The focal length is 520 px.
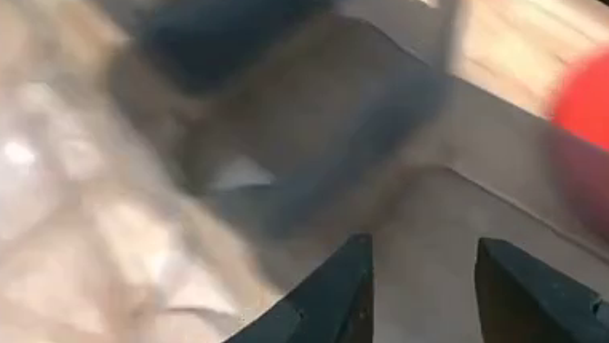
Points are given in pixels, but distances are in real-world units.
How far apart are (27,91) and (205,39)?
19.2 centimetres

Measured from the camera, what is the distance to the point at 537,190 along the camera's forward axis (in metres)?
0.29

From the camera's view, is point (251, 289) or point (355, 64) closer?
point (251, 289)

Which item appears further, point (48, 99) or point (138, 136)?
point (48, 99)

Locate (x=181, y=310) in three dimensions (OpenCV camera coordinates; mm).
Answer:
(-70, 81, 317)

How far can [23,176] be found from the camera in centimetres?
41.0

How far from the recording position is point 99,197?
37.9cm

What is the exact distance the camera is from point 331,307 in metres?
0.07

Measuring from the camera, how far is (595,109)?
11.29 inches

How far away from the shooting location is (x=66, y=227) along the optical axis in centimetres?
37.4

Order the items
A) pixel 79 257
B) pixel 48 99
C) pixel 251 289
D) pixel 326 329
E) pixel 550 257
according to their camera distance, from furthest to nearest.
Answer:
1. pixel 48 99
2. pixel 79 257
3. pixel 251 289
4. pixel 550 257
5. pixel 326 329

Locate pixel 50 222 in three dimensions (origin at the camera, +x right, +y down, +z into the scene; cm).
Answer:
(-16.9, 3.4, 37.9)

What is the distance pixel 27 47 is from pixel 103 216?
0.21 meters

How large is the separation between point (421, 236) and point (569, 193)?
0.299ft

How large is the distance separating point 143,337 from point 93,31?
0.949ft

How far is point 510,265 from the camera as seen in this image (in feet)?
0.28

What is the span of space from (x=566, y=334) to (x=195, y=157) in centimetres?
33.1

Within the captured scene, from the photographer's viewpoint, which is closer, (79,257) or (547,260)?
(547,260)

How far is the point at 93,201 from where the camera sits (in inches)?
14.93

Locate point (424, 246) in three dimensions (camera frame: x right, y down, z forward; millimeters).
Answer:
(70, 44, 295)

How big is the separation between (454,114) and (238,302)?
0.18 metres

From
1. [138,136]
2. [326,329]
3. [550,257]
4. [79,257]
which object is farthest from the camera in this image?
[138,136]

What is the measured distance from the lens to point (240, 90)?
1.281 feet
